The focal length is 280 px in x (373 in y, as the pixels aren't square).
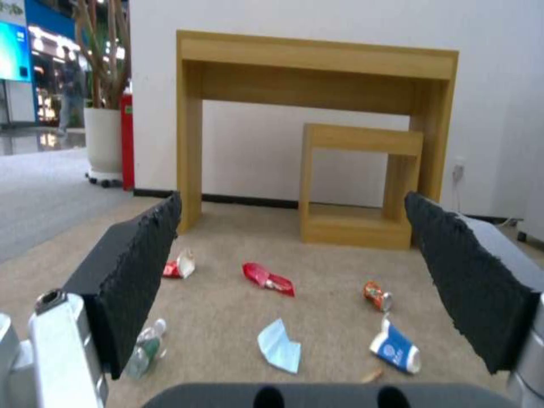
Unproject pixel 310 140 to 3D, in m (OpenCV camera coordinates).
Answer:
(0.188, -0.233, 1.360)

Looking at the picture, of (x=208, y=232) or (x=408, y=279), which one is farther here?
(x=208, y=232)

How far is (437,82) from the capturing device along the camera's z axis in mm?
1358

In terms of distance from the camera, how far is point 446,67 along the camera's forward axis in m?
1.286

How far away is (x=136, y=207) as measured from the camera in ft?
5.782

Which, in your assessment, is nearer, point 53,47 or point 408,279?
point 408,279

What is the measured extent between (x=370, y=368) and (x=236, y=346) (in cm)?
35.1

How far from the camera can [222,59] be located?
50.75 inches

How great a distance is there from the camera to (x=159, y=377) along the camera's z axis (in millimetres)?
630

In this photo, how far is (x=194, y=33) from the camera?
1.274m

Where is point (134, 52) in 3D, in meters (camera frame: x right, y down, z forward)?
(-0.937, -0.767, 1.841)

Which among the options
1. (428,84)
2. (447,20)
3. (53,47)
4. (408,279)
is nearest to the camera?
(408,279)

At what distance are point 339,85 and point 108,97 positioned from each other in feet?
5.932

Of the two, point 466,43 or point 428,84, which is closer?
point 428,84

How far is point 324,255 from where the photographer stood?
1285mm

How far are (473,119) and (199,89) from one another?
1.843 m

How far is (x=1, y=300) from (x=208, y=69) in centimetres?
113.7

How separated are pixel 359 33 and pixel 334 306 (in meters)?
1.477

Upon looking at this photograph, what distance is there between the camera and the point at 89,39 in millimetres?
2061

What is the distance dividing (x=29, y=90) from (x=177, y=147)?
7.364 m

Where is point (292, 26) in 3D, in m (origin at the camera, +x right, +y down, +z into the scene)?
(0.129, -0.886, 1.818)

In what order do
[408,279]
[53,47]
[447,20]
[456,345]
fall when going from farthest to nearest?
[53,47]
[447,20]
[408,279]
[456,345]

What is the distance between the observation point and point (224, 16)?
1.810 m
